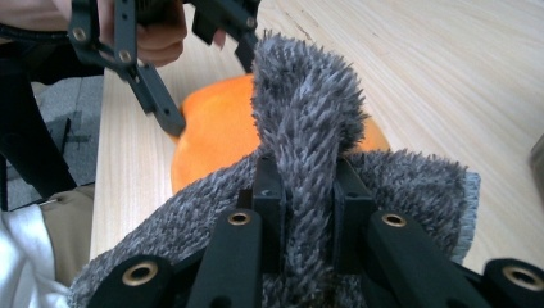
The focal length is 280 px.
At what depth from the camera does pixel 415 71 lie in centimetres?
30.7

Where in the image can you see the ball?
[214, 131]

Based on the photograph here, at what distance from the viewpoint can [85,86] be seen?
1.493 meters

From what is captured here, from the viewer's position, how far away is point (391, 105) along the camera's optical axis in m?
0.275

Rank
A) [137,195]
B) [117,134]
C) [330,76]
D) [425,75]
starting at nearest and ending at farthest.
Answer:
[330,76] < [137,195] < [117,134] < [425,75]

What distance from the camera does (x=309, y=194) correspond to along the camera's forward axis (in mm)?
79

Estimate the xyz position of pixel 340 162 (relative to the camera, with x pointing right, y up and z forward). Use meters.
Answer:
(0.023, -0.003, 0.094)

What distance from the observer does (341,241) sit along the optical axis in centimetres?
7.5

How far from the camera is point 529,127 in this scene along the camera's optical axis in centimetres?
24.5

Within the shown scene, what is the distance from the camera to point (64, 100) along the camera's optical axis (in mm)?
1426

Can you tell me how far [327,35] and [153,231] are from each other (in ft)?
1.150

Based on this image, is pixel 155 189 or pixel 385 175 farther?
pixel 155 189

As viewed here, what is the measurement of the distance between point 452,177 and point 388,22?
358 millimetres

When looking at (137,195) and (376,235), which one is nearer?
(376,235)

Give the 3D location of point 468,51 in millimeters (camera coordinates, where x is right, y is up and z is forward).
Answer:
(233, 121, 326)

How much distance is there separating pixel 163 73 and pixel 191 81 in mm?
43

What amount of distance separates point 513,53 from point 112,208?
1.464ft

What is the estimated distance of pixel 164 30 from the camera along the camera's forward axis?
7.95 inches
